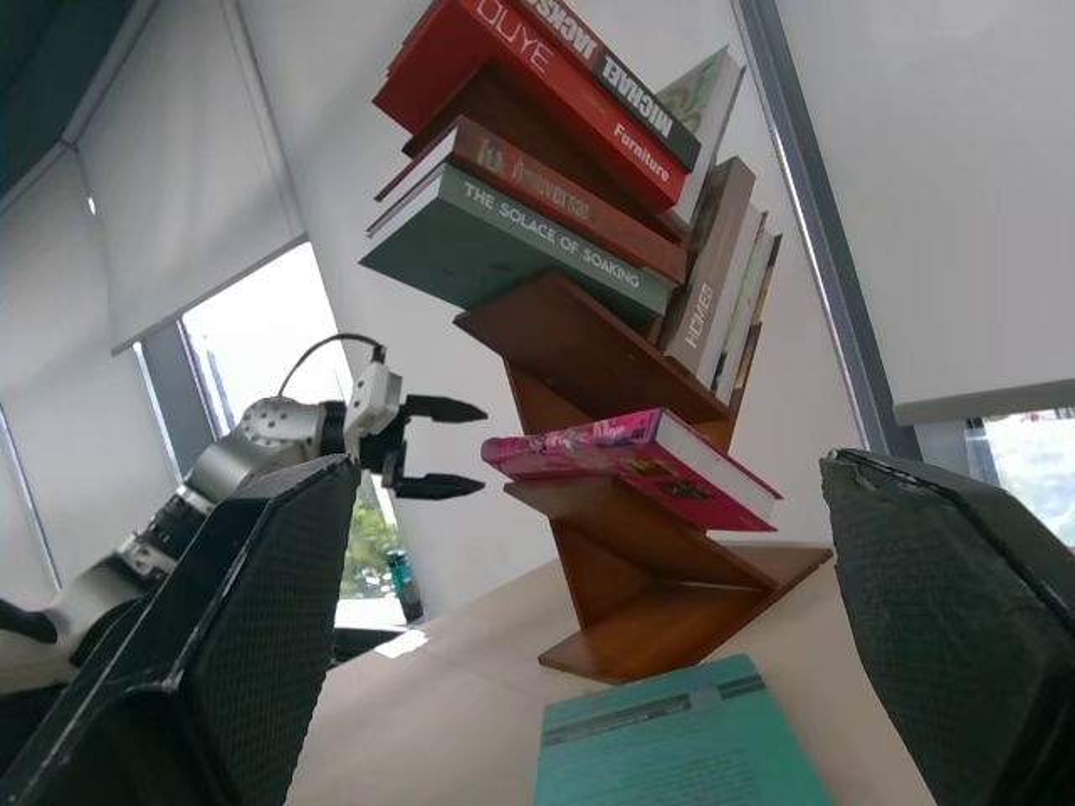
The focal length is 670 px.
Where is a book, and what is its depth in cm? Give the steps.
Location: (696, 734)
Edges: (543, 730), (790, 730)
Apparent size = 790 - 543 = 247 px
Actual size: about 16.9 cm
Distance = focal length * actual size / apparent size = 670 * 16.9 / 247 = 45.8 cm
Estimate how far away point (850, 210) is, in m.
0.810
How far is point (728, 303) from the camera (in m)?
0.590
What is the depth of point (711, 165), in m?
0.584
